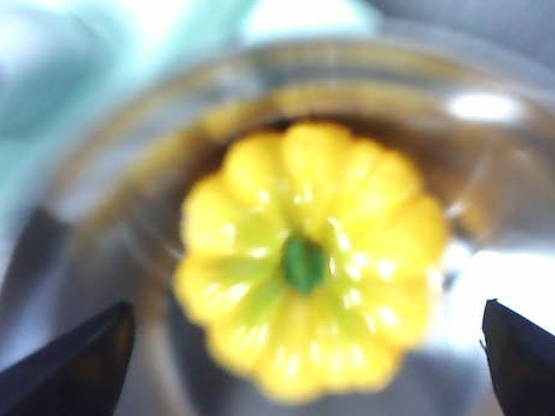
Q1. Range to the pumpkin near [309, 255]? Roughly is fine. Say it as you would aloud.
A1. fourteen centimetres

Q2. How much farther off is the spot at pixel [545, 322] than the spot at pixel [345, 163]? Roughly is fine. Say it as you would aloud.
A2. seven centimetres

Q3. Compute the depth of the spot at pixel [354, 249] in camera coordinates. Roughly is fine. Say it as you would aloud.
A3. fourteen centimetres

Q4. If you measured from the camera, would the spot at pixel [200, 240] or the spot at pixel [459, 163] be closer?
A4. the spot at pixel [200, 240]

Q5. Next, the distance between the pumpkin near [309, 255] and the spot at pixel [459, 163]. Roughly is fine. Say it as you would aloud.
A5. six centimetres

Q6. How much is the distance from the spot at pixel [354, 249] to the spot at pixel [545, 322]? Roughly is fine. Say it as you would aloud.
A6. eleven centimetres

